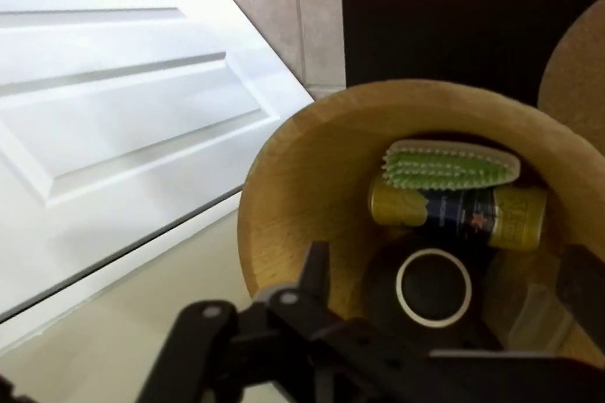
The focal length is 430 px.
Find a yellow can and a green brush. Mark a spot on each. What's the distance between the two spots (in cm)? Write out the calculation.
Yellow can: pixel (495, 214), depth ≈ 33.7 cm
Green brush: pixel (427, 163), depth ≈ 32.8 cm
Offset across the image ≈ 6.7 cm
Depth offset = 33.7 − 32.8 = 0.9 cm
Distance = √(offset across the image² + depth offset²) = √(6.7² + 0.9²) = 6.8 cm
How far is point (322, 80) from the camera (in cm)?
132.1
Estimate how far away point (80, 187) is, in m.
0.700
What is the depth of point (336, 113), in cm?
26.6
